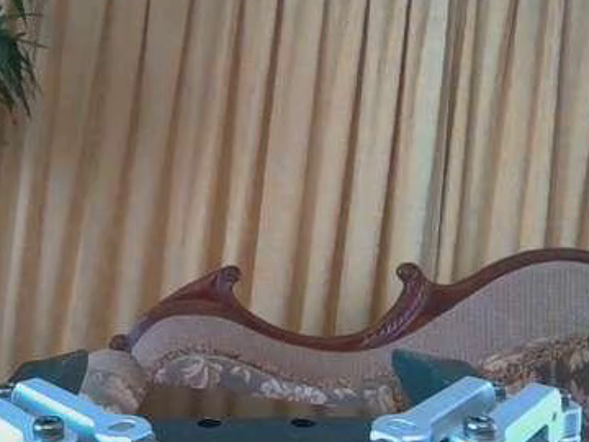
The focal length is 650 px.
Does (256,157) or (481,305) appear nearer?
(481,305)

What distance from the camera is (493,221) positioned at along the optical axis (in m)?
2.712

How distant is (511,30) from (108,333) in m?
2.023

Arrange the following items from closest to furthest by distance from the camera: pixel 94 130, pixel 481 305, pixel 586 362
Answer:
pixel 586 362
pixel 481 305
pixel 94 130

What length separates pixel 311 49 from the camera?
8.448 feet

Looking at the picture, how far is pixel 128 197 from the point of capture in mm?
2511

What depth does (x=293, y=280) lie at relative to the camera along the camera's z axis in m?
2.572

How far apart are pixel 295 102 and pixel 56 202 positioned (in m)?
1.031

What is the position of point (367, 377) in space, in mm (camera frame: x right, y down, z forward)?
(202, 447, 1891)

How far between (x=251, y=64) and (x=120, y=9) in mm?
571

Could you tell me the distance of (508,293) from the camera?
6.825ft

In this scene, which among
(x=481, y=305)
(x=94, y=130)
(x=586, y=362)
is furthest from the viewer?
(x=94, y=130)

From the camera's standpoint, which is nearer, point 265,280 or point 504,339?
point 504,339

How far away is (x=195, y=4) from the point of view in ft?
8.319

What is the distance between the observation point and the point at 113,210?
98.70 inches

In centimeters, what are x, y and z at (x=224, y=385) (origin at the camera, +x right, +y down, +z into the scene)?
(-18.6, 43.3, 169.3)

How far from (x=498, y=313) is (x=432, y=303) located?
0.191 metres

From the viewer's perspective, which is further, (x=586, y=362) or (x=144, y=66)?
(x=144, y=66)

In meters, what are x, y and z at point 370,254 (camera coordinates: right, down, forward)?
(0.286, 0.129, 2.561)

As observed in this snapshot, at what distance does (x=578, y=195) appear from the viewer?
8.905 feet

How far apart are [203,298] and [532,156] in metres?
1.491

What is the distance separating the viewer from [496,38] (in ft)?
8.771

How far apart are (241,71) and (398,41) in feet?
2.050
